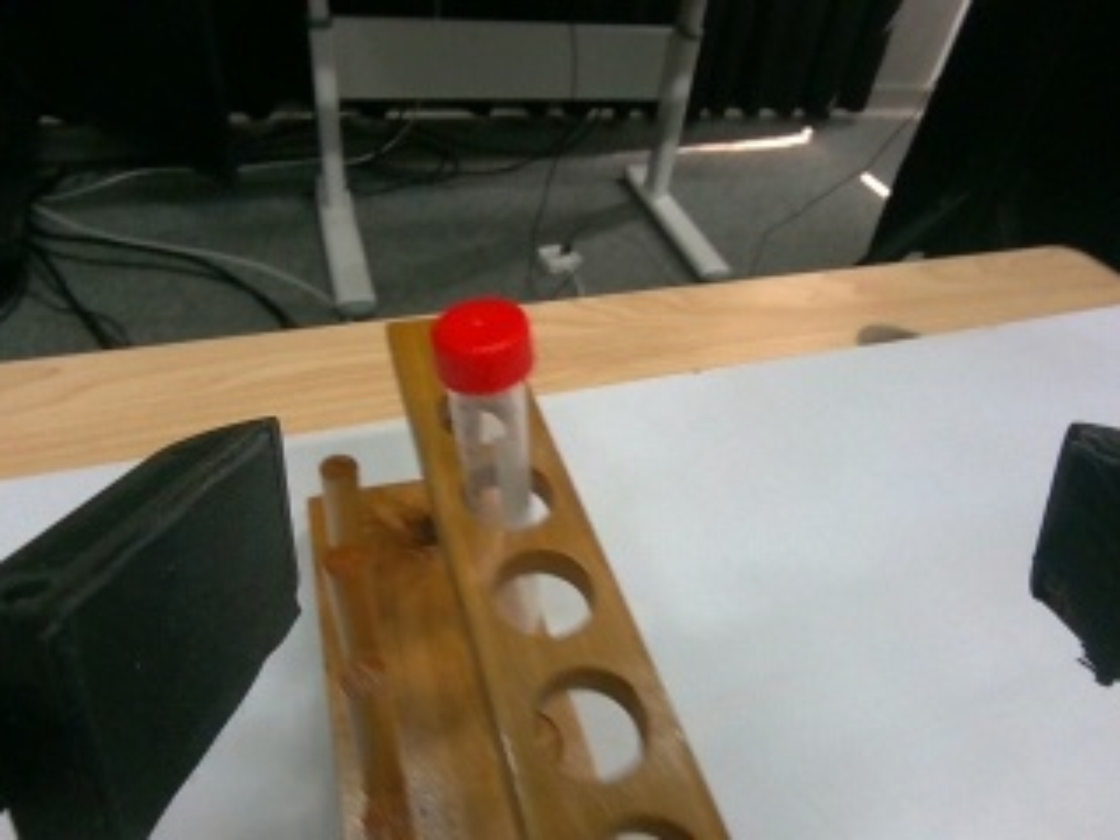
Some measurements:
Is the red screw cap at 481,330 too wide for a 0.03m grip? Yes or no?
No.

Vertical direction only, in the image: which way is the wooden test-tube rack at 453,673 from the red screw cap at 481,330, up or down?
Down.

